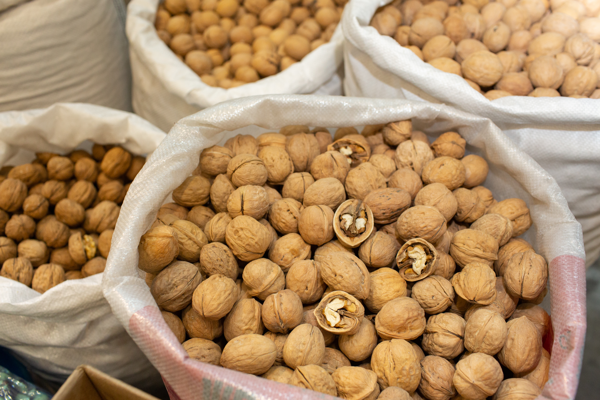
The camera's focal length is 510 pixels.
| true width of the open walnut shell located at column 339, row 313 | 3.6 cm |
| distance the open walnut shell located at column 339, row 313 to the smooth walnut shell located at column 521, row 346 | 13.2 cm |
| the smooth walnut shell located at column 521, row 346 measured length | 4.1 cm |
